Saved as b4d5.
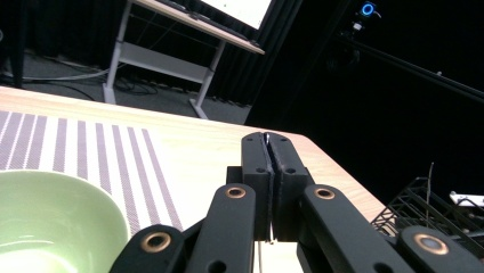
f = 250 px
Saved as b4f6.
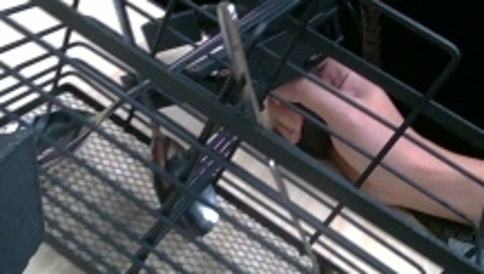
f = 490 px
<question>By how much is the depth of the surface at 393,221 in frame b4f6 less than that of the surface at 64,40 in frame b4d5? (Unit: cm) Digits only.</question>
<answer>175</answer>
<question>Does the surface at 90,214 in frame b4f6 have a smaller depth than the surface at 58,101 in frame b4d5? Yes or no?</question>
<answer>yes</answer>
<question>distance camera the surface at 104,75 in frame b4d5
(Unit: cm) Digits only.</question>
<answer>200</answer>
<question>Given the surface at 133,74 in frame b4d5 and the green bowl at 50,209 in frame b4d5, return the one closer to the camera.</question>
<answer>green bowl at 50,209 in frame b4d5</answer>
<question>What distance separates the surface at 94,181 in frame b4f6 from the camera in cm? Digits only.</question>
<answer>26</answer>
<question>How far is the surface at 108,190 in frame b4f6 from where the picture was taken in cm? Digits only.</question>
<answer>26</answer>
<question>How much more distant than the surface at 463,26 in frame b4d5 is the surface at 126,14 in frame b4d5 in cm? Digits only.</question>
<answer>48</answer>
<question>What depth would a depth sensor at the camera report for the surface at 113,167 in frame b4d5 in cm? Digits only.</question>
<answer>31</answer>
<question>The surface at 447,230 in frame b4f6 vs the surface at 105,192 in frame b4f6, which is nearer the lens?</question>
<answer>surface at 105,192 in frame b4f6</answer>
